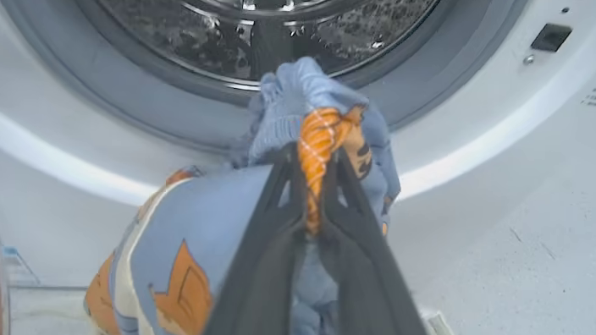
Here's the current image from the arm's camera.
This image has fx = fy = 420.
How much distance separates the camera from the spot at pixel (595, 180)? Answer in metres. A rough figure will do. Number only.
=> 0.86
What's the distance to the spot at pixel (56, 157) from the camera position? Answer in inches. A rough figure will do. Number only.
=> 14
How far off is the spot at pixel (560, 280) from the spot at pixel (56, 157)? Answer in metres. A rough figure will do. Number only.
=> 0.77
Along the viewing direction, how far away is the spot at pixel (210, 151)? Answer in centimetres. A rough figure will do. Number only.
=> 38
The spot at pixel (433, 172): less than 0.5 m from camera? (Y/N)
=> Y.
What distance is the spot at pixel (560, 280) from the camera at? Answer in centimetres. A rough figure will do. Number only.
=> 72
